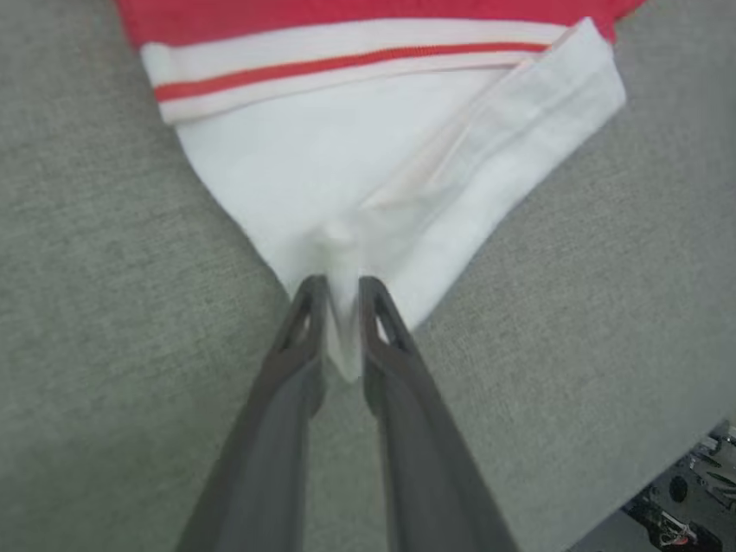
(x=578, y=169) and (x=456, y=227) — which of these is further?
(x=578, y=169)

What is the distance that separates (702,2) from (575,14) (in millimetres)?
92

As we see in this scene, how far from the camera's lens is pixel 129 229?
11.0cm

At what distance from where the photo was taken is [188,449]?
11.3cm

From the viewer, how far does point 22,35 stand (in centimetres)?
10.5

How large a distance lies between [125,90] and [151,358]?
7.3 cm

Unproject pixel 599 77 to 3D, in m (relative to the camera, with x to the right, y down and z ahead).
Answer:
(0.084, -0.072, 0.152)

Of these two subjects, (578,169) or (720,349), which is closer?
(578,169)

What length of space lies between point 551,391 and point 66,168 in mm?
161

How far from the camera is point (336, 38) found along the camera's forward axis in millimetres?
127

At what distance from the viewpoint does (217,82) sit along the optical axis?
0.12 metres

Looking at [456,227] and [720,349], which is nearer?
[456,227]

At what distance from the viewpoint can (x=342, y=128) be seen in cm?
12.9

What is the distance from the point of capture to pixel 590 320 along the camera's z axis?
0.503ft

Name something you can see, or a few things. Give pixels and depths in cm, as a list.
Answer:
- white sleeve (358, 169): 12.9 cm

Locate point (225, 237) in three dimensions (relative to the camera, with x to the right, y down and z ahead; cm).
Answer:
(-4.0, -1.1, 11.8)

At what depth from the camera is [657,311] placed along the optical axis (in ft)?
0.54

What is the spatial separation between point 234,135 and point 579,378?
0.456ft
